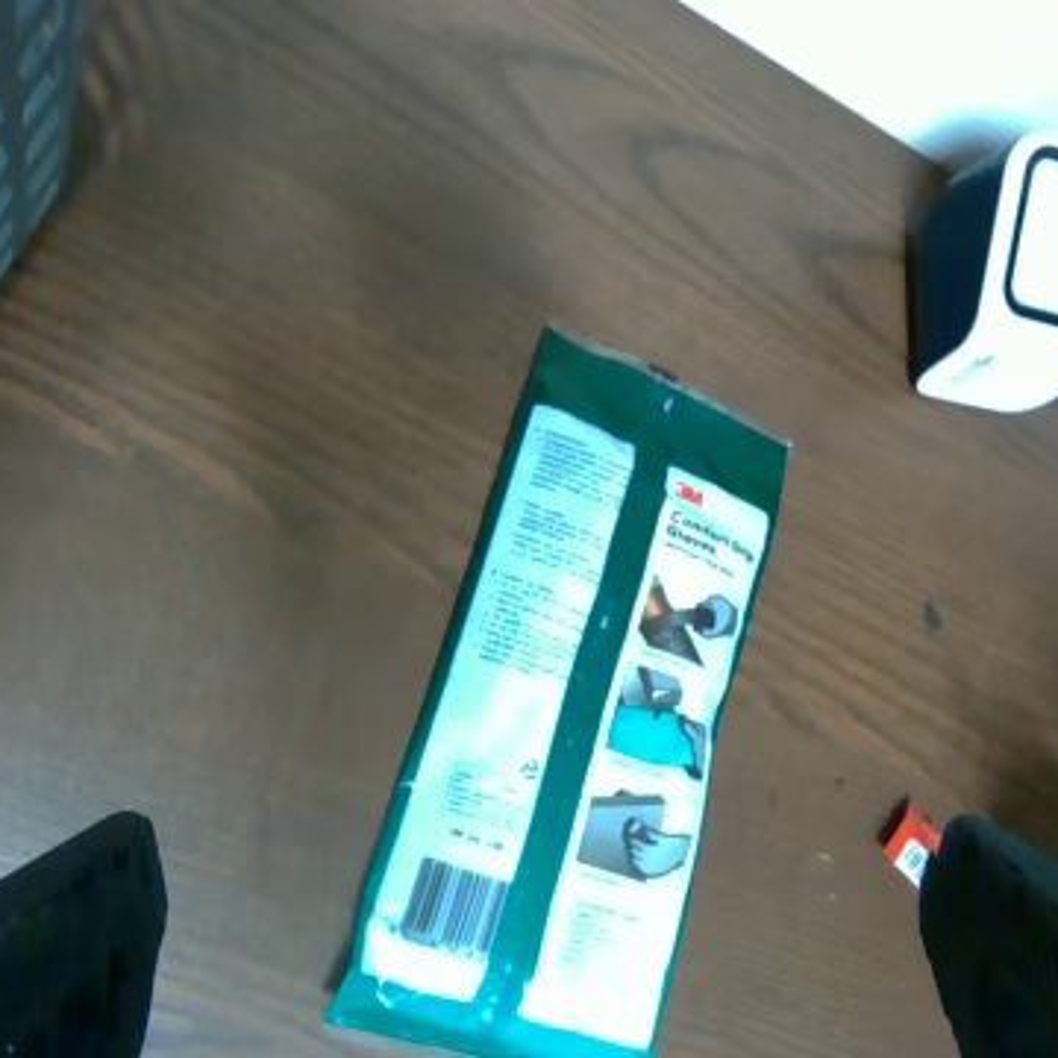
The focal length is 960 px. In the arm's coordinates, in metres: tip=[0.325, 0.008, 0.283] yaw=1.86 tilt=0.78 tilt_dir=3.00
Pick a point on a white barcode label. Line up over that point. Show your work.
White barcode label: at (454, 909)
Spot straight below the gripper: (233, 787)
Offset right in the image ≈ 0.085 m
Offset up in the image ≈ -0.045 m
Image right, in the arm's axes = (cos(yaw), sin(yaw)) = (cos(1.86), sin(1.86)) = (-0.285, 0.958)
Image up, in the arm's axes = (-sin(yaw), cos(yaw)) = (-0.958, -0.285)
Move = offset right × image right + offset up × image up = 0.085 × (-0.285, 0.958) + (-0.045) × (-0.958, -0.285) = (0.019, 0.094) m
New position = tip + move = (0.325, 0.008) + (0.019, 0.094) = (0.344, 0.102) m
Length of the move = √(0.019² + 0.094²) = 0.096 m
Lined up before the move (within 0.02 m)? 0.096 ≥ 0.02, so no
